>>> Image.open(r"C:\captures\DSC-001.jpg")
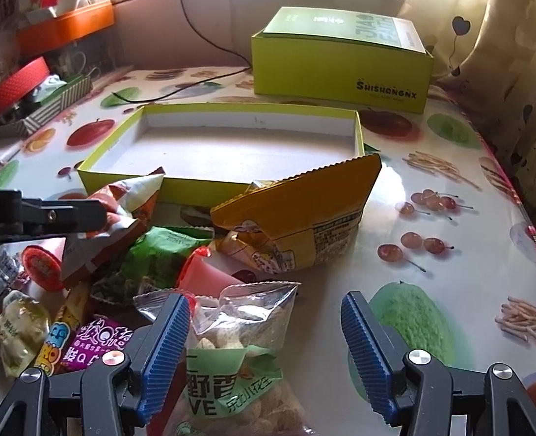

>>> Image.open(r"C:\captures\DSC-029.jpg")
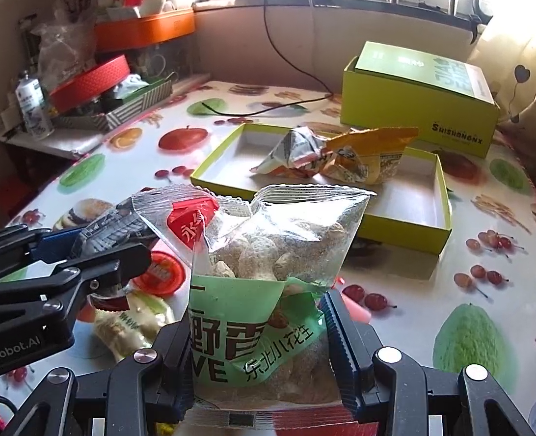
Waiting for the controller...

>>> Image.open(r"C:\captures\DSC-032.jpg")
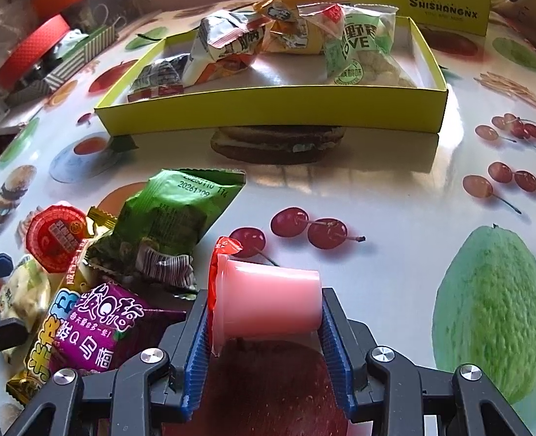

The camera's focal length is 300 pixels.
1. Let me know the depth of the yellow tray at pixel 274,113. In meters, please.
Roughly 0.197 meters.
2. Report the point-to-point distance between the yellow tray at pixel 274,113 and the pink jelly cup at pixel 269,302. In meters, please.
Approximately 0.139 meters.
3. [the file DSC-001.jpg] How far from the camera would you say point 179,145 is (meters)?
About 0.343 meters from the camera.
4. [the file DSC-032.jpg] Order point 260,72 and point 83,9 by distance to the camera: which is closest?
Point 260,72 is nearer.
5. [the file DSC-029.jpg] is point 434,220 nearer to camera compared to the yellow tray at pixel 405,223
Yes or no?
no
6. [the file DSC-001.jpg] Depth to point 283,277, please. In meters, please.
Roughly 0.209 meters from the viewpoint.
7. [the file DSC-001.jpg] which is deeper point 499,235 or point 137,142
It would be point 137,142.
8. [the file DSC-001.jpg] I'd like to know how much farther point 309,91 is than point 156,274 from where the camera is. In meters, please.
By about 0.257 meters.
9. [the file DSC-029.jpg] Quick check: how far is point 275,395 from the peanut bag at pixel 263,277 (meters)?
Around 0.041 meters.
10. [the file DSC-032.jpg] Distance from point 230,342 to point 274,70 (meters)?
Best guess: 0.229 meters.
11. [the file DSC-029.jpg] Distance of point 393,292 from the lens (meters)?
Approximately 0.243 meters.
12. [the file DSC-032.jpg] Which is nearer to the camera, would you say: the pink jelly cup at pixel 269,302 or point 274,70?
Going with the pink jelly cup at pixel 269,302.
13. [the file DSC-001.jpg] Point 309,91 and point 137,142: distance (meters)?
Around 0.264 meters, point to point.
